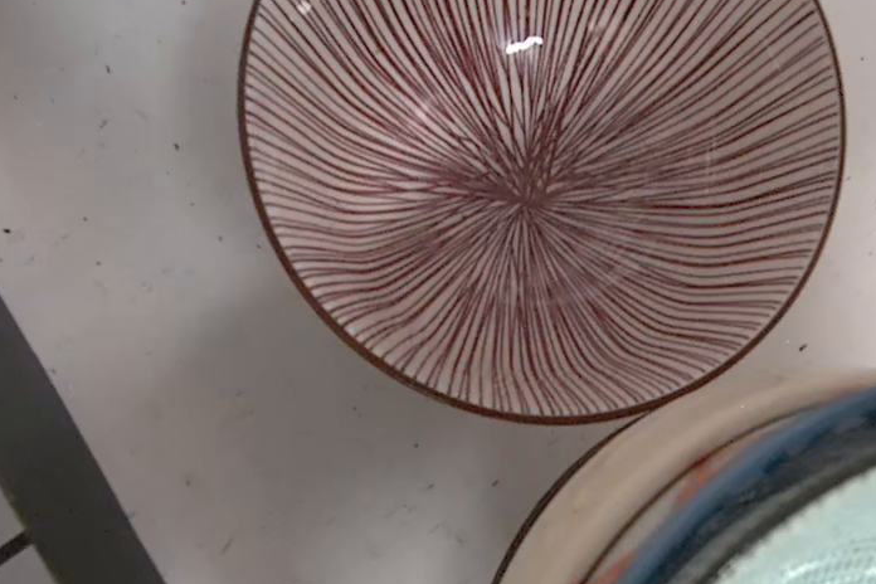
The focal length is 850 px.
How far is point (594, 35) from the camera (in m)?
0.200
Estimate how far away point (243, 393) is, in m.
0.203
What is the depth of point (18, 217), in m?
0.204
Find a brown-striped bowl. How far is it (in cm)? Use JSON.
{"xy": [539, 113], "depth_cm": 20.5}
